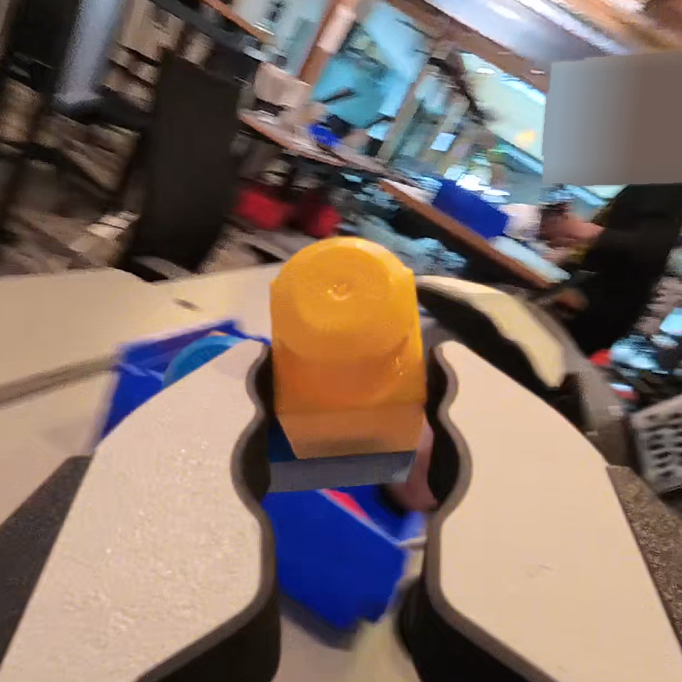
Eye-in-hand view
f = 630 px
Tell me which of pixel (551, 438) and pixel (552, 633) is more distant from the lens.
Pixel (551, 438) is deeper.
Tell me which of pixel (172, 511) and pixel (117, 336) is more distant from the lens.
Pixel (117, 336) is deeper.
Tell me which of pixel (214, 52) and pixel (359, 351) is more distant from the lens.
Pixel (214, 52) is deeper.
